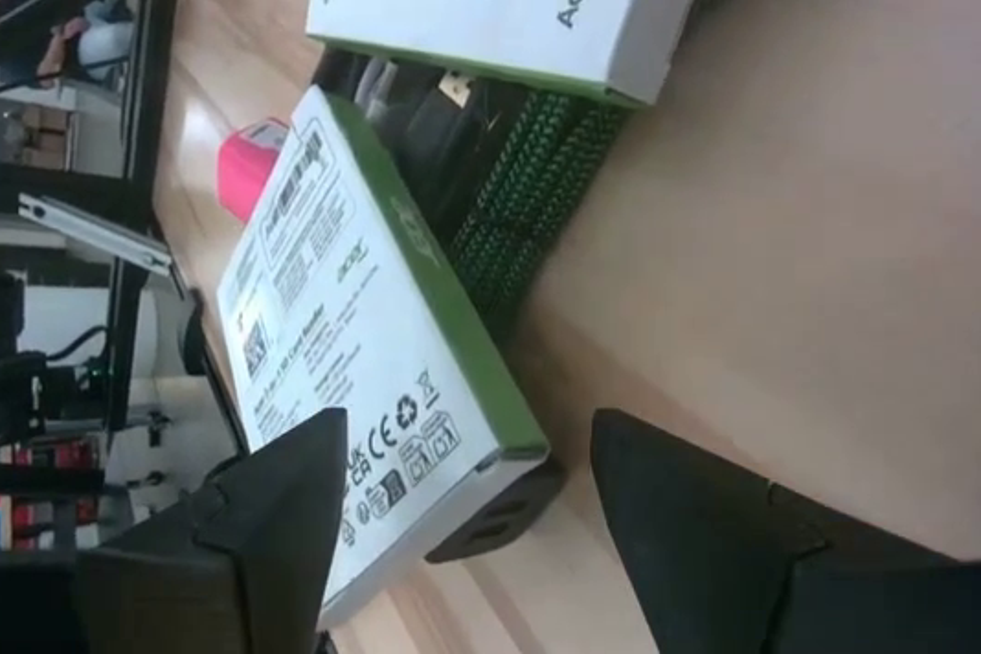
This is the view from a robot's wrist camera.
**Looking at the image, is the white box located at x=353, y=331 situated on the gripper's left or right? Reply in plain English.**
Easy: left.

**Tell me the up/down offset of the white box located at x=353, y=331 relative to the end effector's line of sight in the wrist image. Reply in plain English.**
The white box located at x=353, y=331 is 0.7 centimetres up.

**How far does the camera sit from the white box located at x=353, y=331? Reply in plain English.**
Roughly 13.6 centimetres from the viewpoint.

